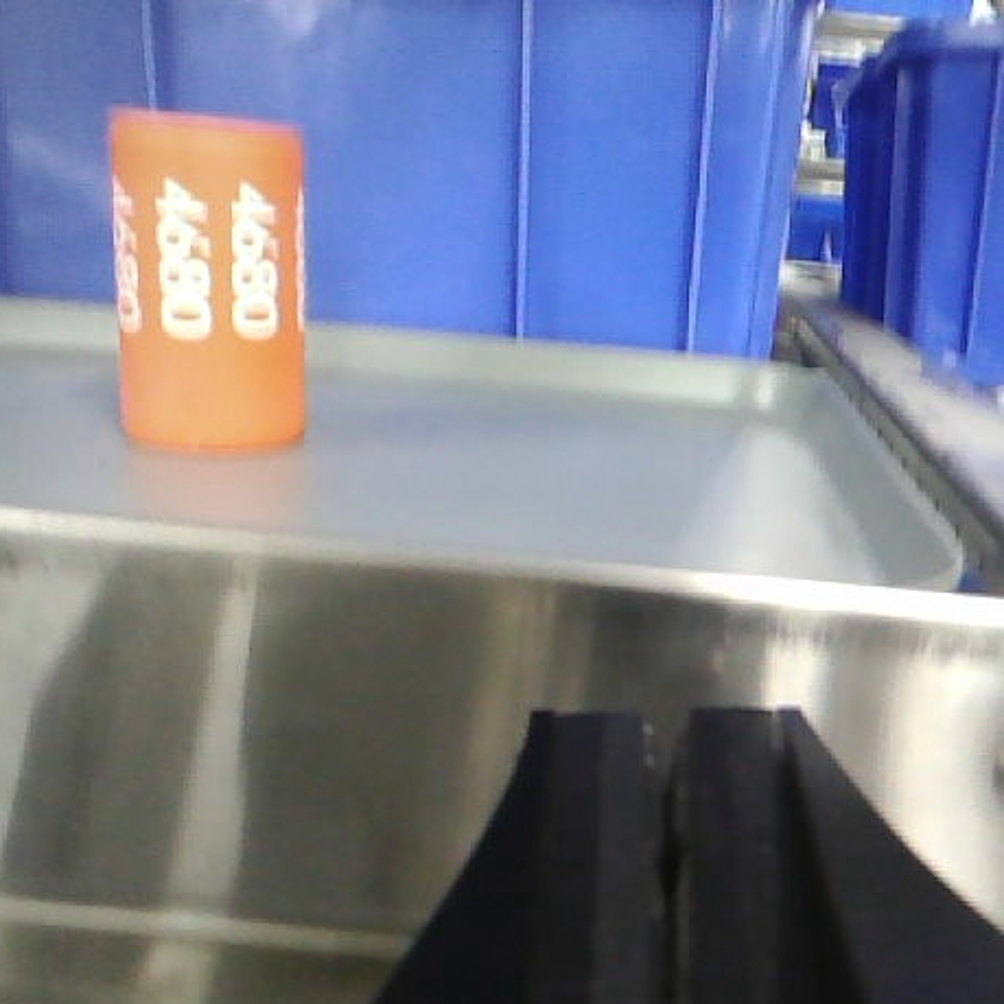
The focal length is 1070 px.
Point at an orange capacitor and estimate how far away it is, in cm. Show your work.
Location: (208, 187)
Edges: (206, 116), (209, 446)
Span in pixels = sqrt((209 - 206)**2 + (446 - 116)**2) = 330 px
Actual span ~ 8.2 cm
Distance = focal length * actual span / span in pixels = 1070 * 8.2 / 330 = 26.6 cm
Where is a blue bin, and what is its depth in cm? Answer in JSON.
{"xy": [554, 169], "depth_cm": 40.8}
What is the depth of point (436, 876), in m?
0.207
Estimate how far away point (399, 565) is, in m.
0.170
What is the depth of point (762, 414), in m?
0.393
